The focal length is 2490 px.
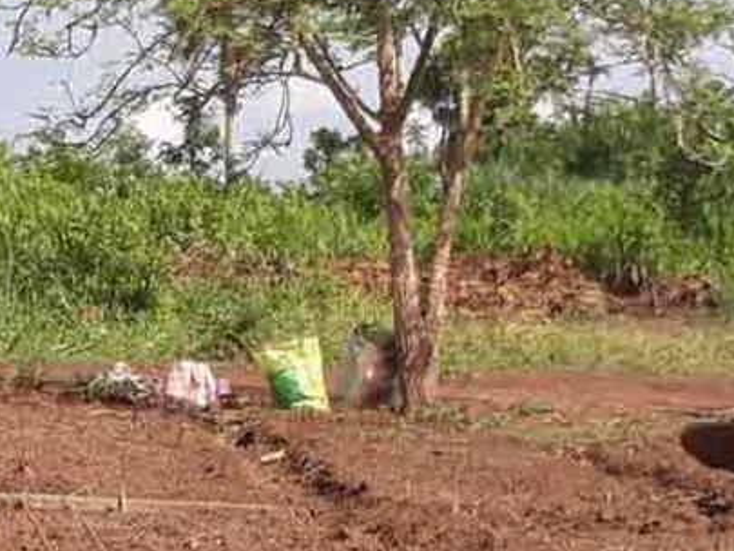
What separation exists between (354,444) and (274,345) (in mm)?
1973

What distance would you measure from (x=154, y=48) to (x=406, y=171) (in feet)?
5.90

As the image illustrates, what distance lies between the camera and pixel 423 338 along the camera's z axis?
39.0 feet

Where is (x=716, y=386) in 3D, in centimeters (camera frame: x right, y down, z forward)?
(201, 64, 1453)

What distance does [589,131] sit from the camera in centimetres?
1183

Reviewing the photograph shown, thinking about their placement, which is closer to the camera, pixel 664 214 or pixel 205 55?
pixel 205 55

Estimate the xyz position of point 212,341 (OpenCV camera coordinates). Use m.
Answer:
(-0.97, 0.41, 15.54)

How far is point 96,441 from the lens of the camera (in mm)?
10288

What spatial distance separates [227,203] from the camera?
773 inches

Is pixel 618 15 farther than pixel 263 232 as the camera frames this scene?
No

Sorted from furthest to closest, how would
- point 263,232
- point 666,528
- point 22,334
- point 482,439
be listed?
point 263,232 → point 22,334 → point 482,439 → point 666,528

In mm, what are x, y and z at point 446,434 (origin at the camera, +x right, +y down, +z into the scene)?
(350, 703, 11058)

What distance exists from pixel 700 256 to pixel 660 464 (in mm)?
11911

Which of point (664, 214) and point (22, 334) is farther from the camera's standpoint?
point (664, 214)

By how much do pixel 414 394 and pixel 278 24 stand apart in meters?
1.96

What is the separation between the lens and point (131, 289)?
16883 millimetres

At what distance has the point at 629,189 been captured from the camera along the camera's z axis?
25454 mm

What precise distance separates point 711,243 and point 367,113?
35.7ft

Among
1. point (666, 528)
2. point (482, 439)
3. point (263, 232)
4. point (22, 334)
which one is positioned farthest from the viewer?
point (263, 232)

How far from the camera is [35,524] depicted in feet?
26.2

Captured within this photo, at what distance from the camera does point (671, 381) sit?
14897mm

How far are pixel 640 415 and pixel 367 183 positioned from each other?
1210 cm

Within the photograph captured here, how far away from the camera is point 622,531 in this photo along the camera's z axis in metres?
8.34
